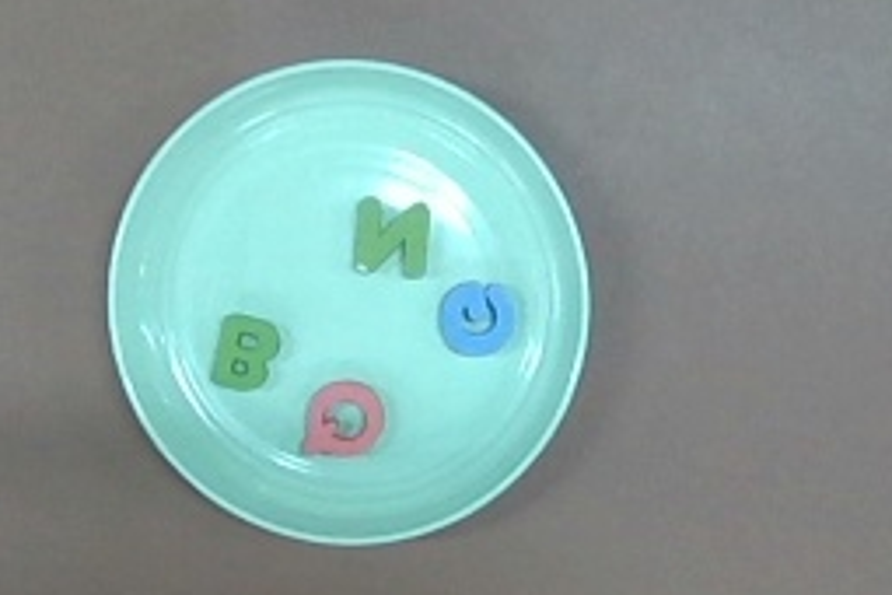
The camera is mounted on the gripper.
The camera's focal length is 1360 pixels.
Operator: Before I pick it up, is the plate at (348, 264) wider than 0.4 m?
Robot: No
